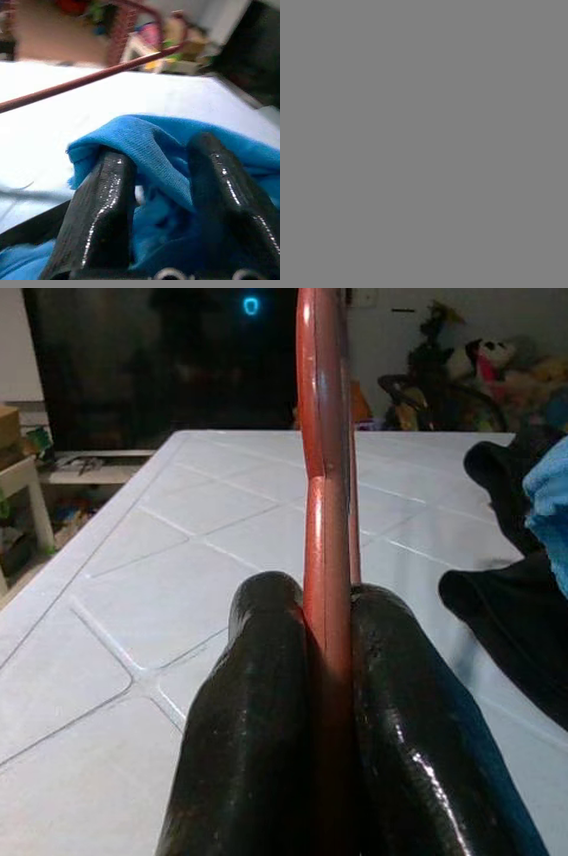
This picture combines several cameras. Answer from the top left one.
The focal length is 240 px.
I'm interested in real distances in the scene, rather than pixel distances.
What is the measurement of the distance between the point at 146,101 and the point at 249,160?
0.342 m

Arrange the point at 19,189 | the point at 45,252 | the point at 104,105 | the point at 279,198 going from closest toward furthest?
1. the point at 279,198
2. the point at 45,252
3. the point at 19,189
4. the point at 104,105

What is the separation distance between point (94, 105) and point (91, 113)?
2.5 cm

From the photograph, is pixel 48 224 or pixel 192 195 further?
pixel 48 224

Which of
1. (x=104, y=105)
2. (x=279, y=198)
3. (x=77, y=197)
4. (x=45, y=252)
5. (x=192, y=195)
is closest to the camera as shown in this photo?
(x=77, y=197)

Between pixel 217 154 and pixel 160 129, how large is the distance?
0.094ft

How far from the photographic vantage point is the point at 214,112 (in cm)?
55.2

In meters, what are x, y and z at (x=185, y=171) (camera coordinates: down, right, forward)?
(0.014, 0.020, 0.102)

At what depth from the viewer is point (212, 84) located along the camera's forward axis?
2.366 feet

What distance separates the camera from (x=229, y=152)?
7.8 cm

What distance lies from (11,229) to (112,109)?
23.1 centimetres

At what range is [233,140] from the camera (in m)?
0.108

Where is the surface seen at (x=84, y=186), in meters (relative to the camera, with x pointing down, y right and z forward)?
(0.013, -0.016, 0.067)

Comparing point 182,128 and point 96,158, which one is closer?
point 96,158

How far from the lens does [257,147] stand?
11.2cm

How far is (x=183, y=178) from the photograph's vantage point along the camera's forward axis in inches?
3.74

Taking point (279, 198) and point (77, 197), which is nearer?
point (77, 197)

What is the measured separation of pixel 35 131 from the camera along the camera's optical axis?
277mm

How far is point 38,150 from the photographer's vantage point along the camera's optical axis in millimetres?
256

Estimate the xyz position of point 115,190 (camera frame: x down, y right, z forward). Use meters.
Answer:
(0.013, -0.006, 0.064)

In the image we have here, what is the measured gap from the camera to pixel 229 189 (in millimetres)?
64

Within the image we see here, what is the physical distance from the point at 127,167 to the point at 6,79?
325 mm

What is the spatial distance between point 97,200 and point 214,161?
37mm
